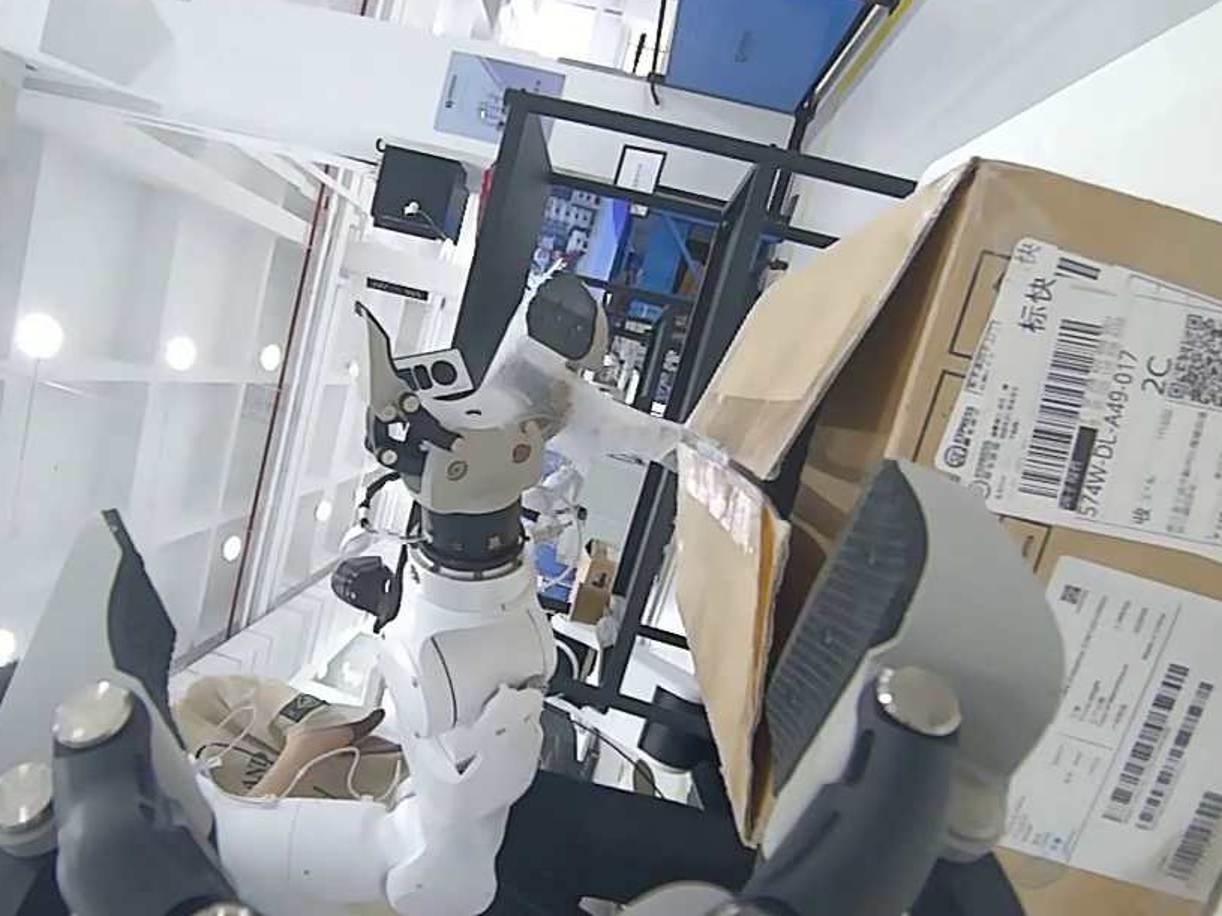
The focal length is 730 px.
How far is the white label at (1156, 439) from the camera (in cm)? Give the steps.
Real span ≈ 7.8 cm
Edge pixels: (1122, 537), (1206, 298)
Apparent span = √((1206 − 1122)² + (537 − 298)²) = 253 px
Depth = focal length × real span ÷ apparent span = 730 × 7.8 ÷ 253 = 22.5 cm
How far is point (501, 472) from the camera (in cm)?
36.9
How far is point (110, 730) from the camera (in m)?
0.071
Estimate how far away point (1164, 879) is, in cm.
22.2
